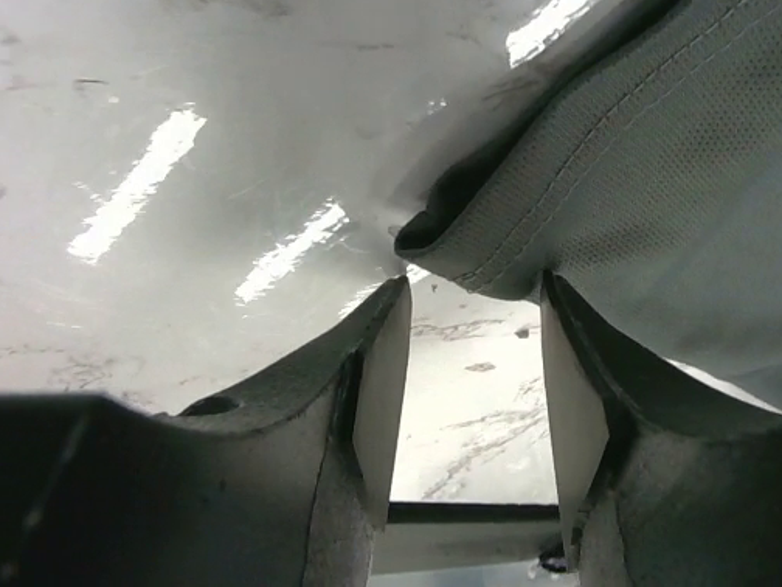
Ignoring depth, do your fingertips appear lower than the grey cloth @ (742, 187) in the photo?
Yes.

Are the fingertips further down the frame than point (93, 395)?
No.

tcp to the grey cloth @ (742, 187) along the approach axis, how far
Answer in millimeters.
17mm.

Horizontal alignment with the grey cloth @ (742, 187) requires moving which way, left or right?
That's right.

